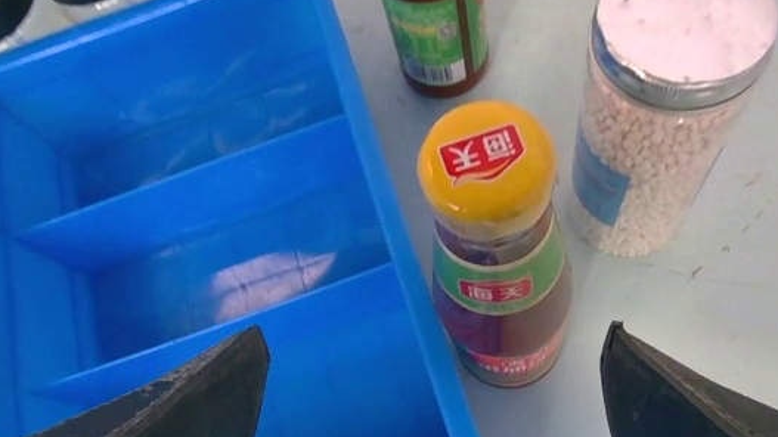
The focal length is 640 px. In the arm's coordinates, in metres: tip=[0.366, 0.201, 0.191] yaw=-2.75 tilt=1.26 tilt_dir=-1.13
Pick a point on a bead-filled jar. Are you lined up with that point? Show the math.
Bead-filled jar: at (670, 114)
Spot straight below the gripper: (471, 410)
Error right in the picture ≈ 0.072 m
Error up in the picture ≈ 0.086 m
Picture right, in the arm's axes = (cos(yaw), sin(yaw)) = (cos(-2.75), sin(-2.75)) = (-0.924, -0.382)
Picture up, in the arm's axes = (-sin(yaw), cos(yaw)) = (0.382, -0.924)
Move = error right × picture right + error up × picture up = 0.072 × (-0.924, -0.382) + 0.086 × (0.382, -0.924) = (-0.034, -0.107) m
Target = tip + move = (0.366, 0.201) + (-0.034, -0.107) = (0.332, 0.094) m
Length of the move = √((-0.034)² + (-0.107)²) = 0.112 m
Lined up (within 0.02 m)? 0.112 ≥ 0.02, so no
